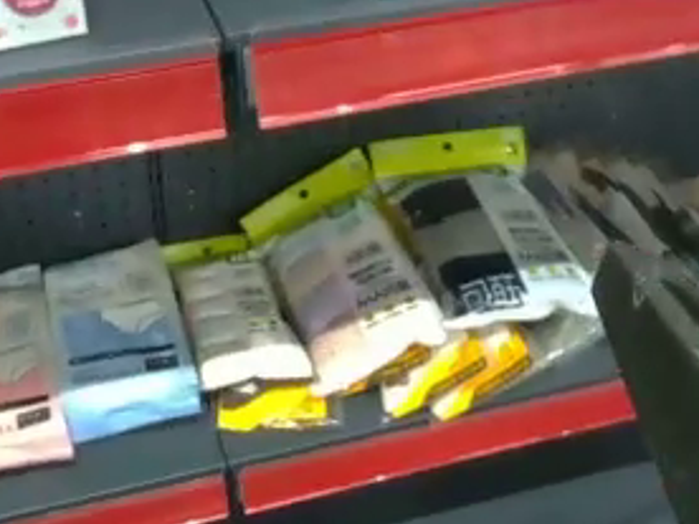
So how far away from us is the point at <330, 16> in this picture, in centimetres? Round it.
41

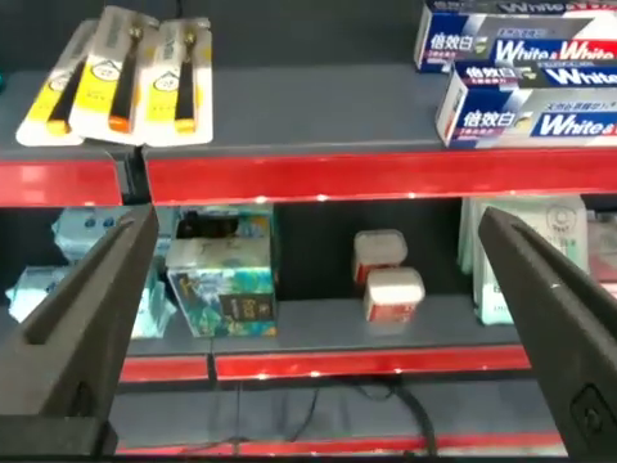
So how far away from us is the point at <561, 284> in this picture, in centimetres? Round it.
10

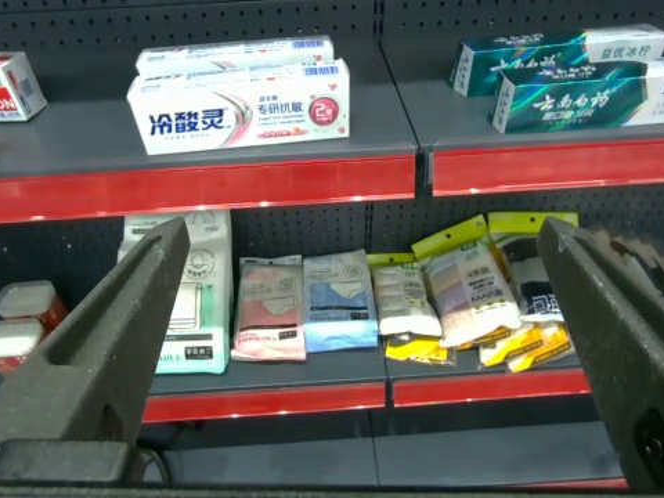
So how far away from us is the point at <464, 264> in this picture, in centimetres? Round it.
80

